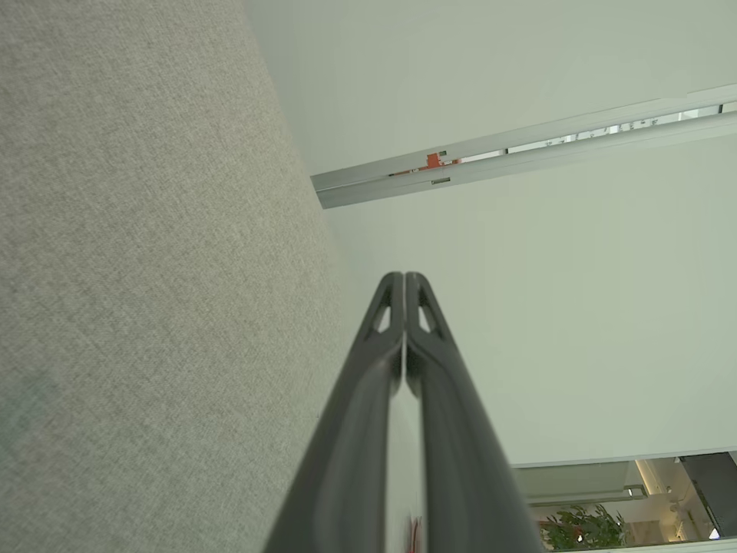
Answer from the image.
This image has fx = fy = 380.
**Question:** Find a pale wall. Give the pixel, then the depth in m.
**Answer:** (593,307), 0.81 m

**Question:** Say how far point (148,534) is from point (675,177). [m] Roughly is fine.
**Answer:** 0.86 m.

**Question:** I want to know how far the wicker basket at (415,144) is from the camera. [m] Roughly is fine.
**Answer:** Not in frame.

